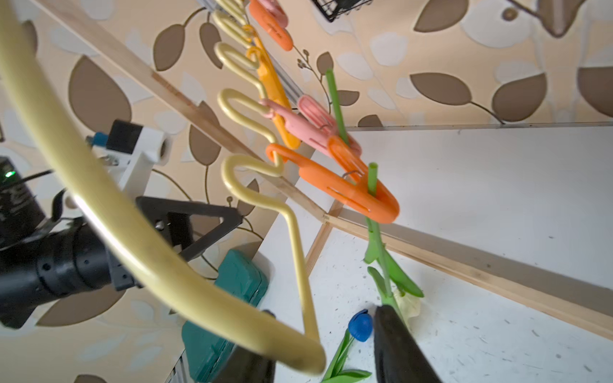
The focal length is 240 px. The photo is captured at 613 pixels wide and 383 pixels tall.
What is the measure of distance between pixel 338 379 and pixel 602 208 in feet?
1.34

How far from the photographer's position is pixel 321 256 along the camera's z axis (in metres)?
0.54

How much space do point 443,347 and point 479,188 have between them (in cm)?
22.8

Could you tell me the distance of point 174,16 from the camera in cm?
56.7

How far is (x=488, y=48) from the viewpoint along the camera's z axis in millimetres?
311

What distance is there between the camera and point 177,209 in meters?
0.21

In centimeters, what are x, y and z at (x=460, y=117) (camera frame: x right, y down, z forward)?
(29.2, -13.1, 43.7)

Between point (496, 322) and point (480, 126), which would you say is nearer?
point (496, 322)

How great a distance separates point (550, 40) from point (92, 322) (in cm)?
96.1

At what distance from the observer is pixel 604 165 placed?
0.28m

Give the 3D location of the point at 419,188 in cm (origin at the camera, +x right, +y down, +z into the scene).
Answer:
(21.9, -0.6, 45.4)

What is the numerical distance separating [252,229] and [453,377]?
23.56 inches

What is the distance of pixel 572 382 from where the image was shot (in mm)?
227

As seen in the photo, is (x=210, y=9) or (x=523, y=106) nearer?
(x=523, y=106)

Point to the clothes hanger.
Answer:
(127, 228)

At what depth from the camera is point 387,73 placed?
457 millimetres

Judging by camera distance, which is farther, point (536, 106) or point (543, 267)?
point (536, 106)

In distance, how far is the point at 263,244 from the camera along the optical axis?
72.4 cm
